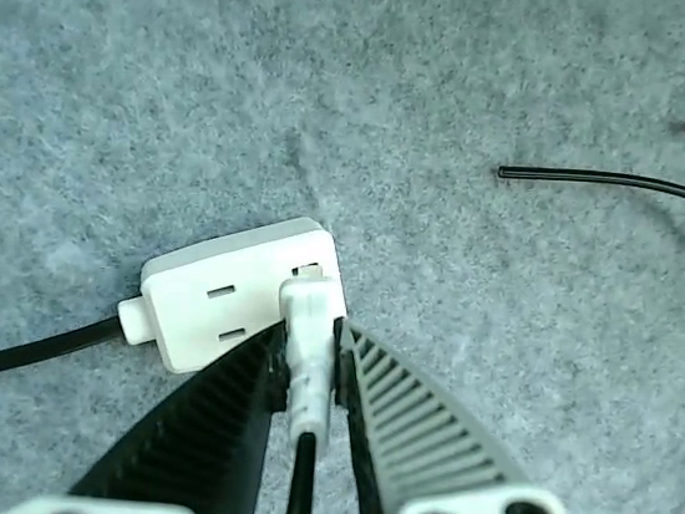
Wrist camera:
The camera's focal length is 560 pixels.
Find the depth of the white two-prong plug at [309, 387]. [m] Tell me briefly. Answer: Along the camera's viewing axis, the white two-prong plug at [309, 387] is 0.120 meters out.
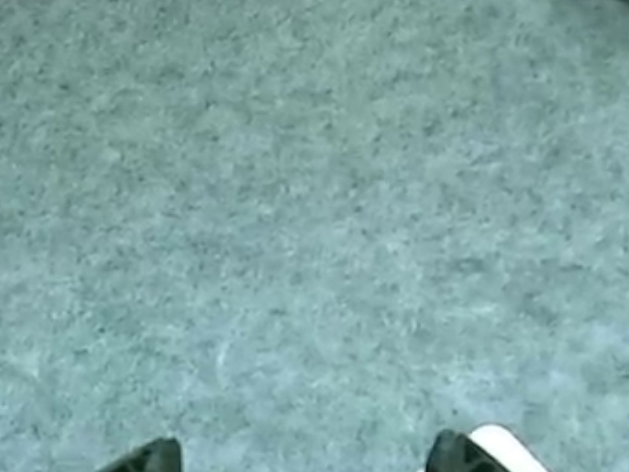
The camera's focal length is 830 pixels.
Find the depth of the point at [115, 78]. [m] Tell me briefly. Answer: Along the camera's viewing axis, the point at [115, 78] is 0.256 meters out.
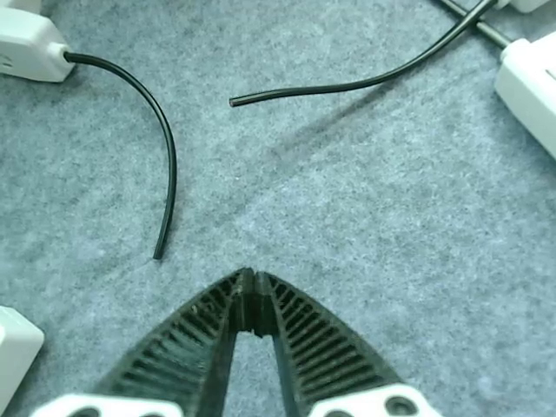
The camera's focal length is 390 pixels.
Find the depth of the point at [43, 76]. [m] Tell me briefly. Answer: Along the camera's viewing axis, the point at [43, 76] is 0.226 meters out.
